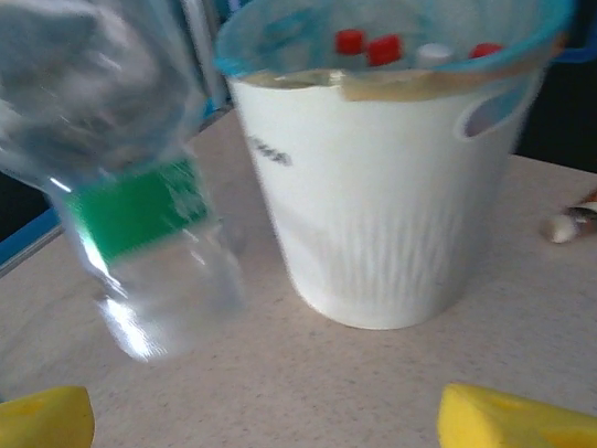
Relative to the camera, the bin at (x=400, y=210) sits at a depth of 333 mm.
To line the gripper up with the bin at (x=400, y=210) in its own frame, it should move 107 mm to the right and 49 mm down.
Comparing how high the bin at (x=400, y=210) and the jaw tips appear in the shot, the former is higher.
